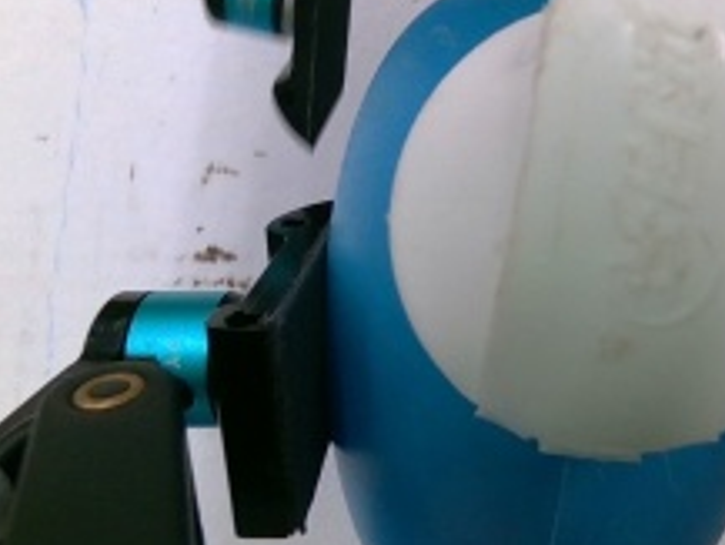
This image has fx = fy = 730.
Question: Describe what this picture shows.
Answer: A close-up of black gripper parts with shiny teal pieces beside a large, smooth blue and white object, against a pale surface with brown marks.

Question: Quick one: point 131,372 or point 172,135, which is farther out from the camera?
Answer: point 172,135

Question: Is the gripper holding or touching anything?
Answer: Its black pad appears to be touching the side of a blue and white plastic object.

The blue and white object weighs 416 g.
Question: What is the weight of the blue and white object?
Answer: 416 g

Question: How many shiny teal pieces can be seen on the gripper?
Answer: There are two shiny teal pieces.

